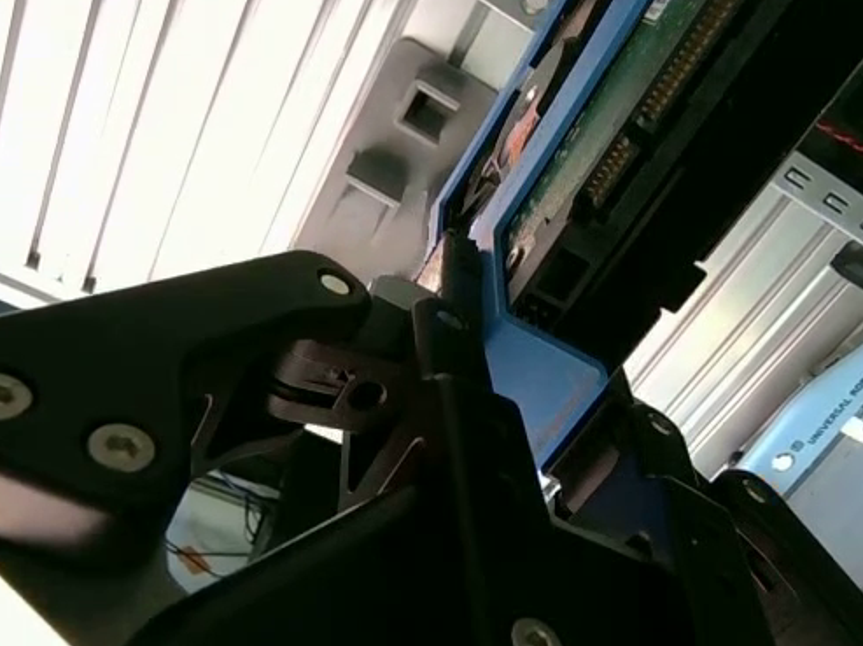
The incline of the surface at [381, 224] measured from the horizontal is 3°.
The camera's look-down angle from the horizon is 61°.
